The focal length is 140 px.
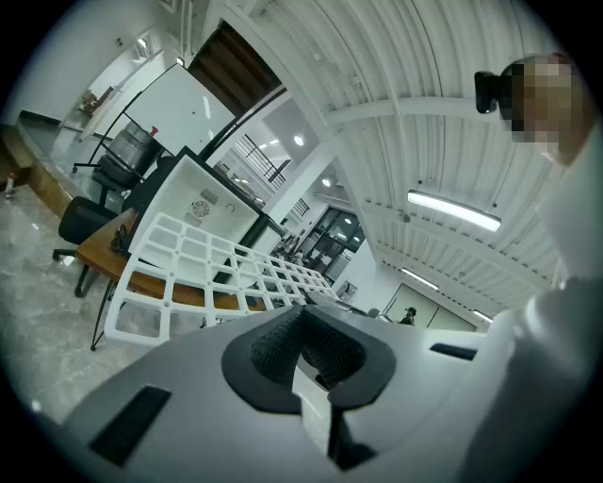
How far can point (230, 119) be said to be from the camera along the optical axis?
1.321 m

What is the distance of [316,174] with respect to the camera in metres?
1.745

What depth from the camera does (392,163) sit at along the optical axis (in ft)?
5.246

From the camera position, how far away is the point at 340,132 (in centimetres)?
165.4

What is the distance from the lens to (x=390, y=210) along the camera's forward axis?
2.421 metres

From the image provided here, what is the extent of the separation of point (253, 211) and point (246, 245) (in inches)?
5.93

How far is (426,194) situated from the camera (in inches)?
50.63

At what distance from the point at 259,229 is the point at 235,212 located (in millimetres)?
243

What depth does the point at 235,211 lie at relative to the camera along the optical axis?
72.5 centimetres

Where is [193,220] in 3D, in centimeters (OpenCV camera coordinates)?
(-54.7, -9.7, 61.3)

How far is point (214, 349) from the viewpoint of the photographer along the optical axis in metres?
0.050

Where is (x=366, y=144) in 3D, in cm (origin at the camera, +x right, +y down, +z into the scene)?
(87.2, -128.0, 161.8)

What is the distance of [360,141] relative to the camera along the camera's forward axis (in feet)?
5.362

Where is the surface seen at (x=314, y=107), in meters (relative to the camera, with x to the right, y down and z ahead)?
(0.139, -1.542, 1.299)

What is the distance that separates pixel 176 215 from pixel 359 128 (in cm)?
206.7
